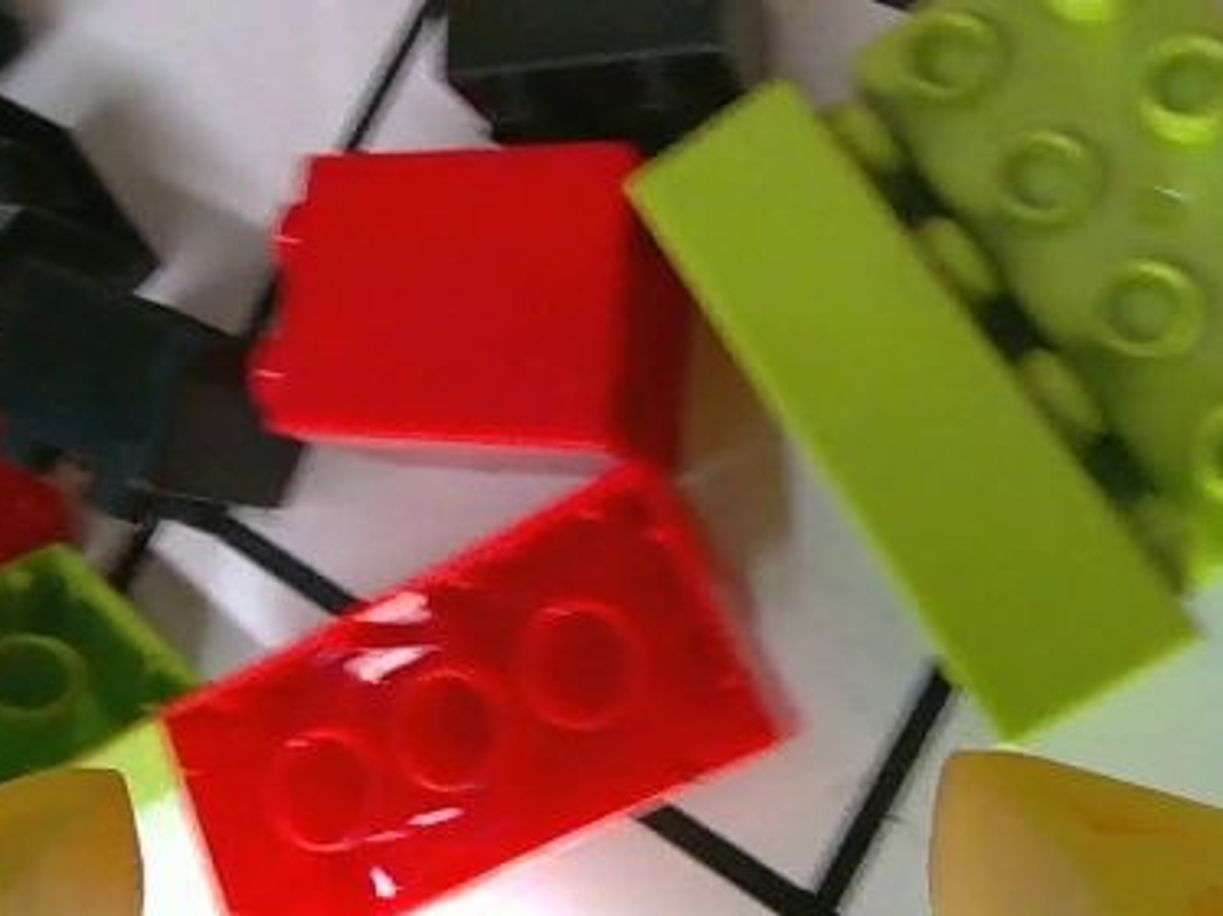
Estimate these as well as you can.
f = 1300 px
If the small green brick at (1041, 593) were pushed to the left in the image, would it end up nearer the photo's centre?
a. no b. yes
b. yes

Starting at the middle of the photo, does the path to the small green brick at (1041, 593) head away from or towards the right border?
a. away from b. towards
b. towards

